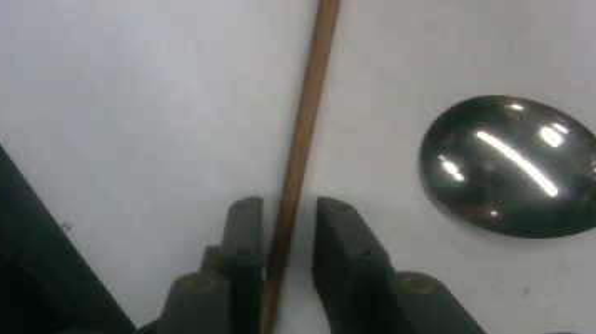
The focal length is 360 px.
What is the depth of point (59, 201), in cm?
11.4
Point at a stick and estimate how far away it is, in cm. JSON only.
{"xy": [313, 75], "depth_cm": 10.3}
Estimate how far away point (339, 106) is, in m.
0.106
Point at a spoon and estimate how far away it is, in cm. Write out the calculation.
Position in the image: (516, 162)
Endpoints: (515, 97), (515, 236)
Size in the image = 236 − 97 = 139 px
Real size ≈ 3.9 cm
Distance = focal length × real size ÷ size in the image = 360 × 3.9 ÷ 139 = 10.1 cm
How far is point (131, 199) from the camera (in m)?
0.112
